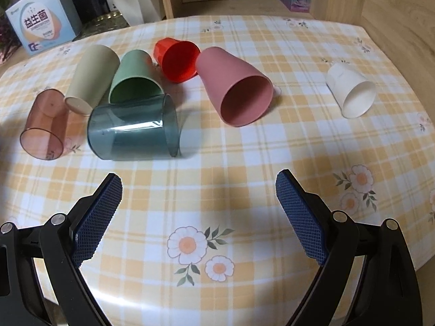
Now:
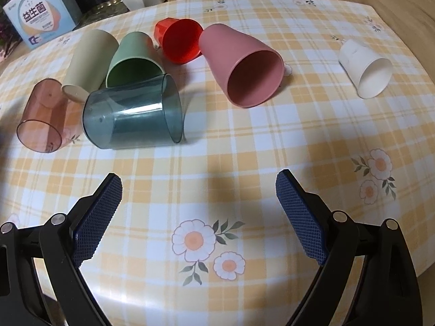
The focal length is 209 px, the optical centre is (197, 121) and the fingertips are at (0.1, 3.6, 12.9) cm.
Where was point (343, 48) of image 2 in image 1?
[330, 71]
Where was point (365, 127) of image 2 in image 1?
[348, 145]
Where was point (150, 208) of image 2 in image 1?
[147, 215]
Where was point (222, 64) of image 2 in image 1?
[217, 87]
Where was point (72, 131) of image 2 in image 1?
[73, 141]
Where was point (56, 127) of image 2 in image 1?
[59, 137]
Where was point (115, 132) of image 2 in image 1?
[116, 145]
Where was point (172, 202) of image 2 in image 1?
[168, 210]
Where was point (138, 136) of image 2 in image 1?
[137, 149]
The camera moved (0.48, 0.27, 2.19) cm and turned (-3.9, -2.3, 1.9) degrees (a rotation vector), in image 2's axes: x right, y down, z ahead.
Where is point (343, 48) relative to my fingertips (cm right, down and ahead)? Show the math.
Match in image 1: (330, 71)
Lens distortion: too large to triangulate
Estimated depth: about 22.3 cm
Right of the camera: about 20.3 cm
Down from the camera: about -10.0 cm
From the fingertips = (right, down, depth) - fingertips = (20.3, -10.0, 22.3) - (0.1, 3.6, 12.9) = (20.2, -13.6, 9.4) cm
Between the fingers? no
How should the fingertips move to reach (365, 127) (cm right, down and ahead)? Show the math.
Match in image 1: (348, 145)
Lens distortion: too large to triangulate
Estimated depth: about 19.0 cm
Right of the camera: about 20.3 cm
Down from the camera: about 0.8 cm
From the fingertips = (right, down, depth) - fingertips = (20.3, 0.8, 19.0) - (0.1, 3.6, 12.9) = (20.2, -2.8, 6.1) cm
Between the fingers? no
